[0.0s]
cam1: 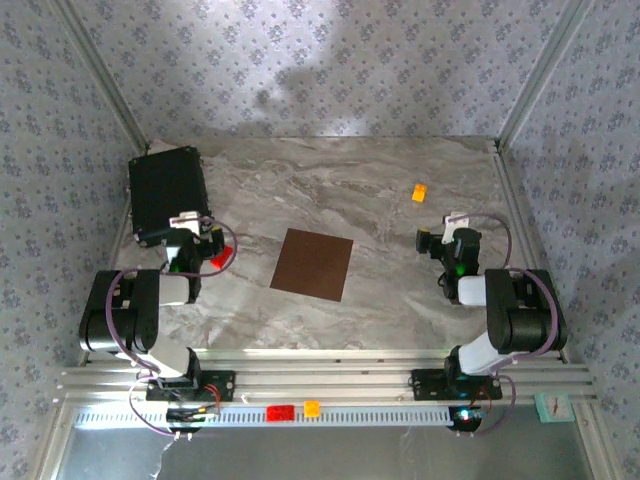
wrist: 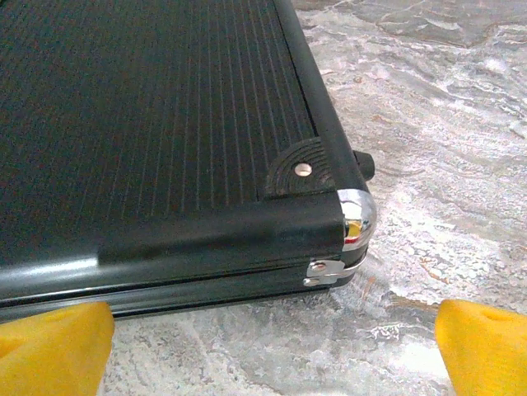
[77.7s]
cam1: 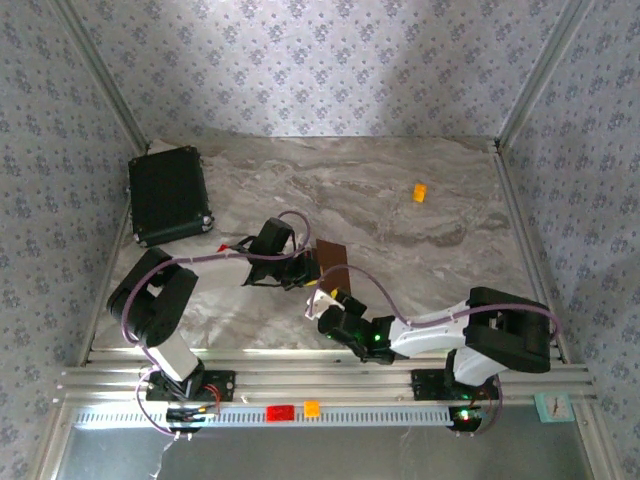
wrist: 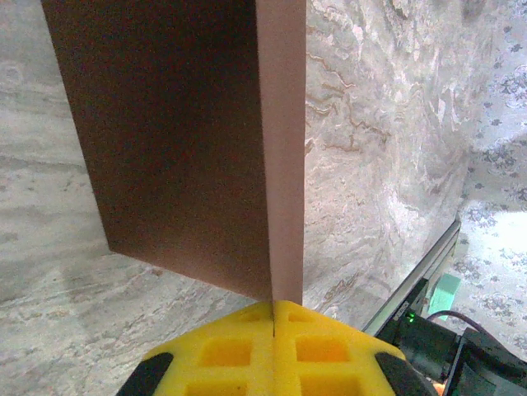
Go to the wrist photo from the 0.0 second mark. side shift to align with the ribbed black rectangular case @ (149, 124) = 0.052 m to the left
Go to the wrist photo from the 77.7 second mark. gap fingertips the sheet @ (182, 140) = 0.057 m
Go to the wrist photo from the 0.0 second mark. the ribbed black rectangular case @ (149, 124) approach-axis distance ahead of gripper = 0.066 m
